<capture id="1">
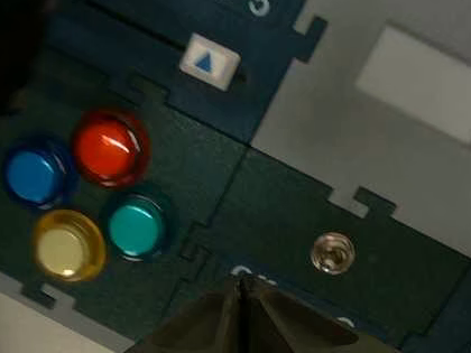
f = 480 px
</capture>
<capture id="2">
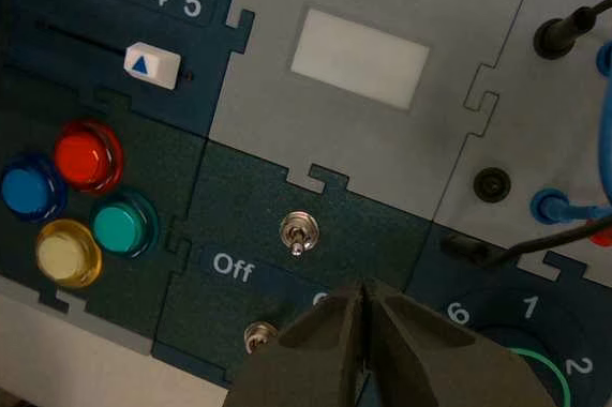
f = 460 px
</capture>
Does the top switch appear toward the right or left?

Left.

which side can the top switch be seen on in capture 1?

Right.

